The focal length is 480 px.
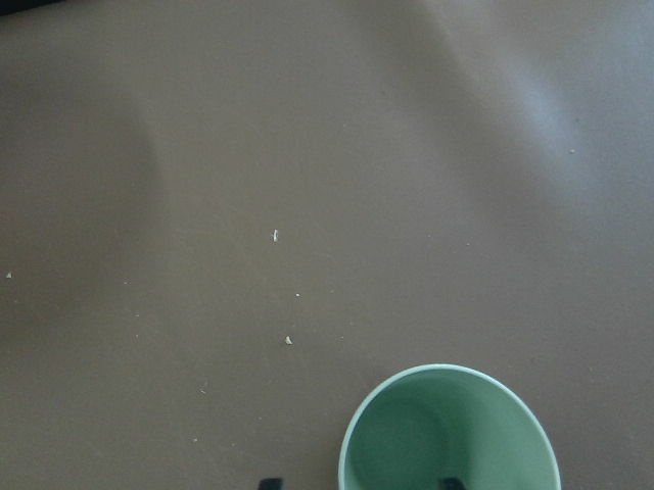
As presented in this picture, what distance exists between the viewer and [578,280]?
28.0cm

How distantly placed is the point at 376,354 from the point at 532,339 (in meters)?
0.089

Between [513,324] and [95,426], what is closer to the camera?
[95,426]

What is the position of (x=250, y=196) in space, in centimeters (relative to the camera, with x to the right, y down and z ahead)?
(-4.6, -3.1, 28.5)

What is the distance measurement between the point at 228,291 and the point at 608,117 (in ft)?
0.886

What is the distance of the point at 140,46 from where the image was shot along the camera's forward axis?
1.023 ft

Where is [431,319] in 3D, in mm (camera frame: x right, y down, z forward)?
(59, 40, 269)

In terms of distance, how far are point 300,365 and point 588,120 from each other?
0.244 meters

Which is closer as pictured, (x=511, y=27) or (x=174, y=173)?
(x=174, y=173)

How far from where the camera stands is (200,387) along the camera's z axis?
25.2 centimetres

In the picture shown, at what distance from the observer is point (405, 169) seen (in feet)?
0.968

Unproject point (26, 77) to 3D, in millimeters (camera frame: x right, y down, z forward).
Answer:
(-192, -109, 301)

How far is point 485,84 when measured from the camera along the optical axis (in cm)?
31.6

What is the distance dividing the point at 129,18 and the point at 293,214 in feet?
0.586

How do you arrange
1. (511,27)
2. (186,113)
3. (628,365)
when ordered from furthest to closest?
(511,27), (186,113), (628,365)

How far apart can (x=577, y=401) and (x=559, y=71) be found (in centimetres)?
21.5

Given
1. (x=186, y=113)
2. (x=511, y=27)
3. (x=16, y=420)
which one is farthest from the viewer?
(x=511, y=27)

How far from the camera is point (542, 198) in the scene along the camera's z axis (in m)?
0.294

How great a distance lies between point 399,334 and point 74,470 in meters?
0.181

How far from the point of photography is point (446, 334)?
0.875ft

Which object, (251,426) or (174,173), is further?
(174,173)

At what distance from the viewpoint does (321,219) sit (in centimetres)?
28.3

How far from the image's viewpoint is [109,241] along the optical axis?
0.895ft
